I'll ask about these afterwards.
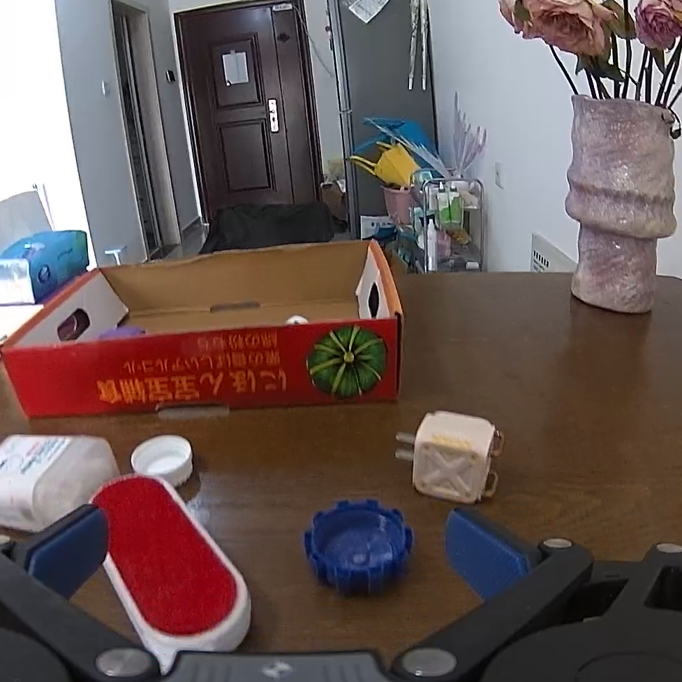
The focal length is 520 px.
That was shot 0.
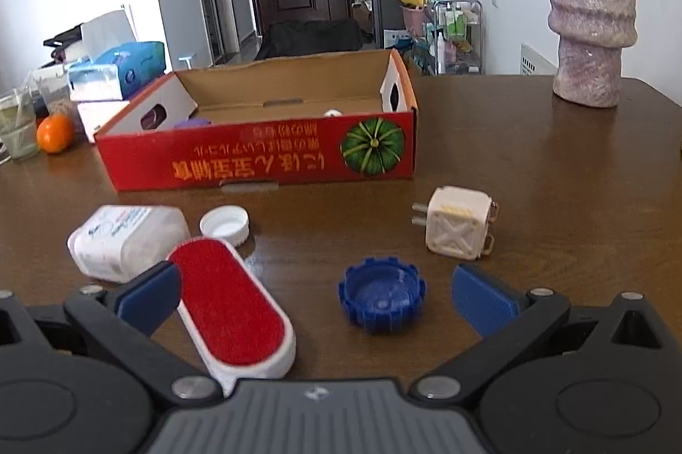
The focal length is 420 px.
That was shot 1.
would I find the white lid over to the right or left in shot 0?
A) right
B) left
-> B
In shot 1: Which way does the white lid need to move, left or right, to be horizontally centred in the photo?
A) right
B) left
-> A
